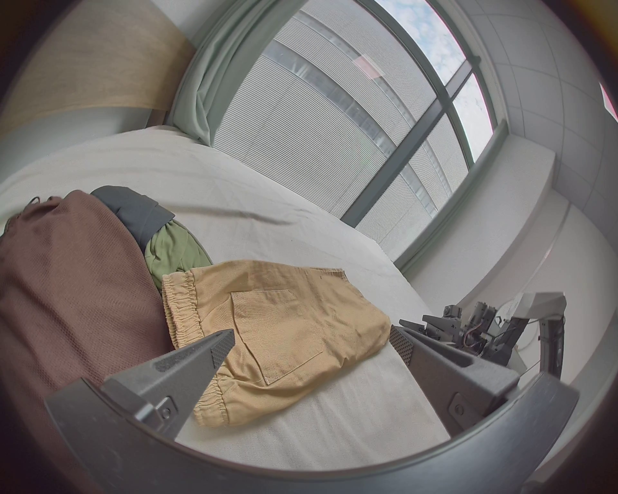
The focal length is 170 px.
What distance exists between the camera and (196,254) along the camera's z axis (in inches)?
8.70

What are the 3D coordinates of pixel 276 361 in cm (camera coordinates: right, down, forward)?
(-3.9, 13.3, 17.0)

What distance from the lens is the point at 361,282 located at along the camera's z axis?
60.0cm

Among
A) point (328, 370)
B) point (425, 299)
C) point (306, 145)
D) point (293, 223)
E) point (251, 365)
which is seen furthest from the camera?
point (425, 299)

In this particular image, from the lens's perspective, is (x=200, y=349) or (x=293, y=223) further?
(x=293, y=223)

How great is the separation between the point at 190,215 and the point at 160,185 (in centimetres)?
12.7

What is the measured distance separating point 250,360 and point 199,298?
0.279 ft

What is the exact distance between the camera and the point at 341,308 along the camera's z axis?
37.9 cm

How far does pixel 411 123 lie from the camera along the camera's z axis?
3.725 feet

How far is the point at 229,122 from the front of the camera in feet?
2.65

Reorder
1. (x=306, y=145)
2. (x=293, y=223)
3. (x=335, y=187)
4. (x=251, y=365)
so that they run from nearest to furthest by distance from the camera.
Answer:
(x=251, y=365) < (x=293, y=223) < (x=306, y=145) < (x=335, y=187)

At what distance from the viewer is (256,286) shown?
9.47 inches

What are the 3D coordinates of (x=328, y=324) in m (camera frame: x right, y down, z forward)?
(0.038, 0.147, 0.300)

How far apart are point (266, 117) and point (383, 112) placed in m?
0.91

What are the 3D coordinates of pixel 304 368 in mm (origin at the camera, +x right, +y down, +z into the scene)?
(-5, 156, 187)

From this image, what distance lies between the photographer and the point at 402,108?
40.53 inches

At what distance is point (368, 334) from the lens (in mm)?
308

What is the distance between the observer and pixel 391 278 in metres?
0.93

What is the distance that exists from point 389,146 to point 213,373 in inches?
66.60

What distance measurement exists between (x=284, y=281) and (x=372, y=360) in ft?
0.86

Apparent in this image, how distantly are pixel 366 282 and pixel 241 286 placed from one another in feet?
1.74

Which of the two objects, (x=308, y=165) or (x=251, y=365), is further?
(x=308, y=165)

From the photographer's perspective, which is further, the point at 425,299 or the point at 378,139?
the point at 425,299
